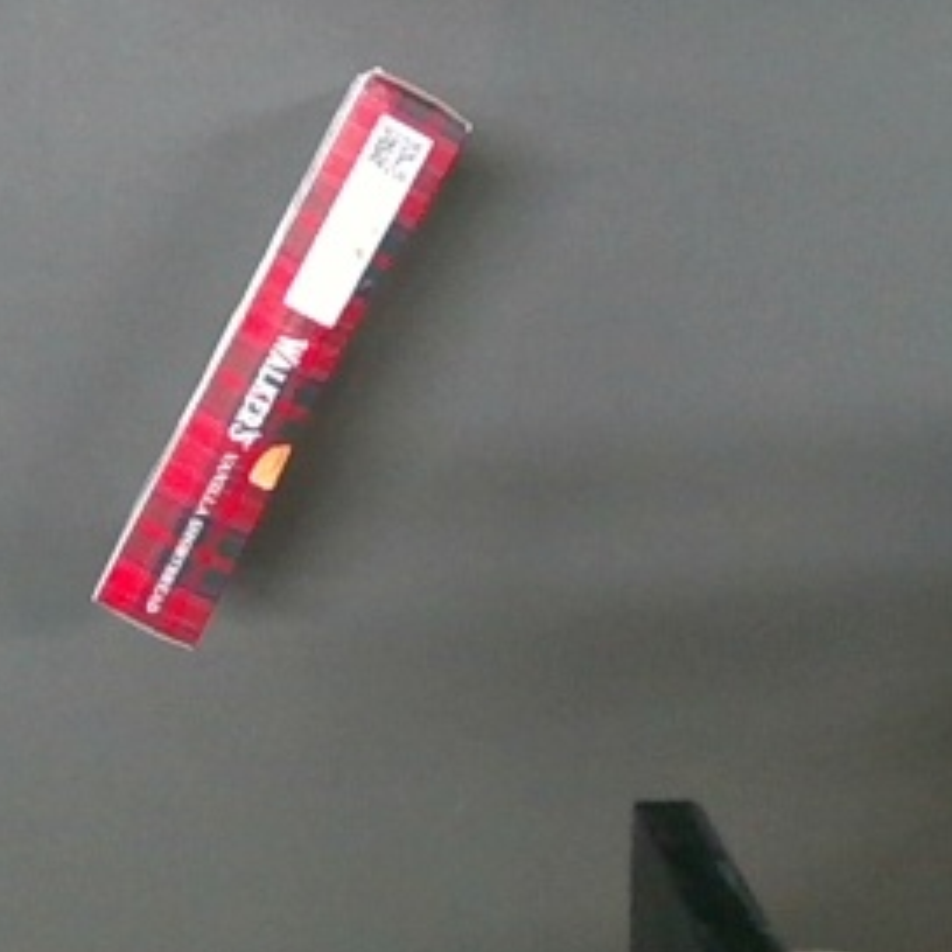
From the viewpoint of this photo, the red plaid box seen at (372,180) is 464 millimetres away.
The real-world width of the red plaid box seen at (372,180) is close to 38 millimetres.
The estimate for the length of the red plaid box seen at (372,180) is 214 millimetres.
